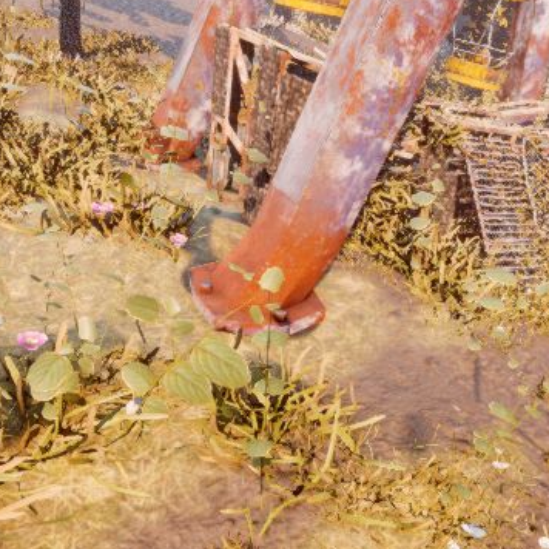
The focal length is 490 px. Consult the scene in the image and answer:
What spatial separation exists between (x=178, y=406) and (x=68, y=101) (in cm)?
1554

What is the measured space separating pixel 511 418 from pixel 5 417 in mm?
5412

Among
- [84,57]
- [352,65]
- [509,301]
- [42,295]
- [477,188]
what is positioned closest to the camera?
[352,65]

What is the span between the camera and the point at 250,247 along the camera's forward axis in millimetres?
9325

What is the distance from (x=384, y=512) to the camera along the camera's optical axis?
5220 mm

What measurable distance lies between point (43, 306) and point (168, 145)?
25.7 feet

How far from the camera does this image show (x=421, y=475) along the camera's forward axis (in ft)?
18.3

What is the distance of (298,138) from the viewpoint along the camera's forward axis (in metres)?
9.00

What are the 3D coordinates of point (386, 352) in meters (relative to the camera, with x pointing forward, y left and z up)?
(8.81, -2.09, -1.46)

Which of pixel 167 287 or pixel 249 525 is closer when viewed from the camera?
pixel 249 525

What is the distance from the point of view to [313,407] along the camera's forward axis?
6124mm

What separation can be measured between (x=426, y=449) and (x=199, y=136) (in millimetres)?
12322

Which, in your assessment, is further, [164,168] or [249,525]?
[164,168]

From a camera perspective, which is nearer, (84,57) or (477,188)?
(477,188)

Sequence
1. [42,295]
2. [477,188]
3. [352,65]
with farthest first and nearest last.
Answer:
1. [477,188]
2. [42,295]
3. [352,65]

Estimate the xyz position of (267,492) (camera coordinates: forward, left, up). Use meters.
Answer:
(5.35, 0.07, -2.48)

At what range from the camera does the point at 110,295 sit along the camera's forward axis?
9220 mm

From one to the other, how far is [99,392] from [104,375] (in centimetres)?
77

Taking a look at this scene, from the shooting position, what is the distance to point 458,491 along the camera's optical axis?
4665mm

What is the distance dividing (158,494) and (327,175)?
216 inches

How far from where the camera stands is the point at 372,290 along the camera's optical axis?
1061 cm

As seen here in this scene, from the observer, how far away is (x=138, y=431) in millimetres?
6135

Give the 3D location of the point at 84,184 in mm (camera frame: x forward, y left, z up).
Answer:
(10396, 3575, 1640)
